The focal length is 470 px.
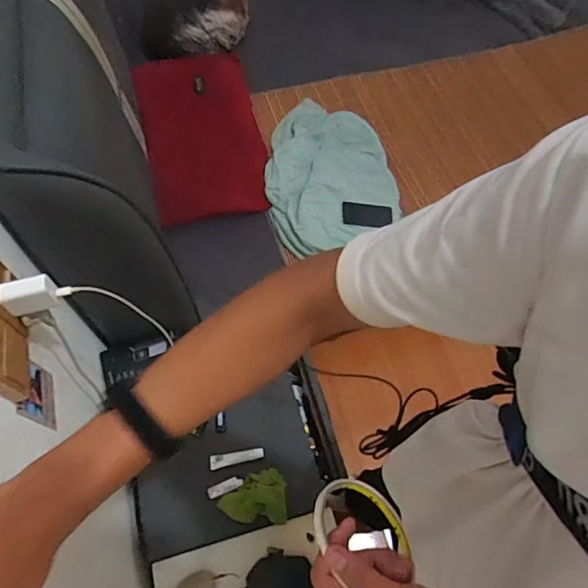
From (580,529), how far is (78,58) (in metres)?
1.229

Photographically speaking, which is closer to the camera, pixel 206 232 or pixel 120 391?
pixel 120 391

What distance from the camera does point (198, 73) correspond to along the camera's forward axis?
1649 millimetres

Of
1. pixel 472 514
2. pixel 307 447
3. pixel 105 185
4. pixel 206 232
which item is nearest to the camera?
pixel 472 514

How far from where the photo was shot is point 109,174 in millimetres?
1266

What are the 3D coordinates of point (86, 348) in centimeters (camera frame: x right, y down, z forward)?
(-49.1, 12.9, 110.2)

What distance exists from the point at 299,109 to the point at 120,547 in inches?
57.71

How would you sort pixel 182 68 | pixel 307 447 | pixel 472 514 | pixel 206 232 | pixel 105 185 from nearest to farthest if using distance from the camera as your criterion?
pixel 472 514 → pixel 105 185 → pixel 307 447 → pixel 206 232 → pixel 182 68

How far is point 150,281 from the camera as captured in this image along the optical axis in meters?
1.011

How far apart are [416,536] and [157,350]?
0.768 m

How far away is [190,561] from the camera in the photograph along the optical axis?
3.214 feet

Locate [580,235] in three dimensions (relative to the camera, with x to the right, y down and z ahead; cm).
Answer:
(13.4, -2.8, 21.8)

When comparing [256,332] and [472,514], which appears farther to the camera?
[472,514]

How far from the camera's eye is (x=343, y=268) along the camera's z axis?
346 mm

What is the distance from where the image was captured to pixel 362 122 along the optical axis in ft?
5.360

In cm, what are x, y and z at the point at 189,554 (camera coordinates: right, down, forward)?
(-22.2, 55.2, 98.7)

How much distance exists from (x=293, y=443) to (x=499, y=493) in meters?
0.828

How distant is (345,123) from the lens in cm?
159.2

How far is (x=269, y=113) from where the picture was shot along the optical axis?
176.7 centimetres

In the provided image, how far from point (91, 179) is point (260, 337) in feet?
1.677

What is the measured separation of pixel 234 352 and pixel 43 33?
0.991 metres

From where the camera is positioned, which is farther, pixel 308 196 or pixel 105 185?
pixel 308 196

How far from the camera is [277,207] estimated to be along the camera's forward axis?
1464 millimetres
